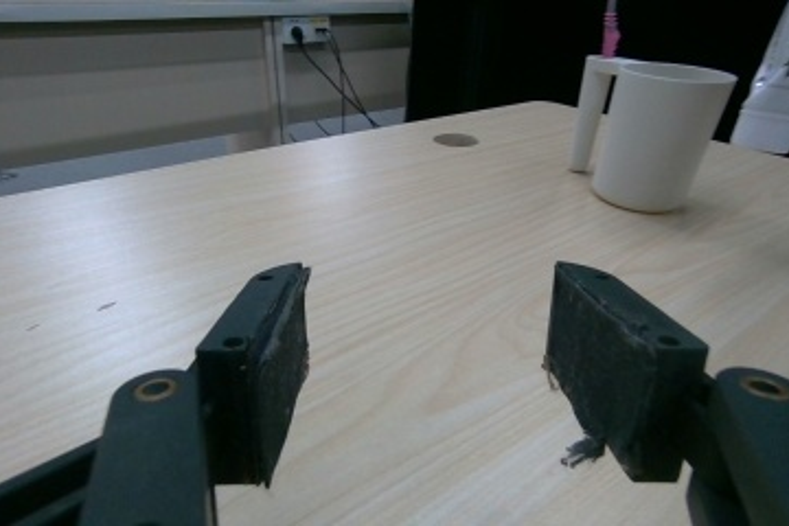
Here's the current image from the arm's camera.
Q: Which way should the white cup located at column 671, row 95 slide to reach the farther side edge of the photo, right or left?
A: left
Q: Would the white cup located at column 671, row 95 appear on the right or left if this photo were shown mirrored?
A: left
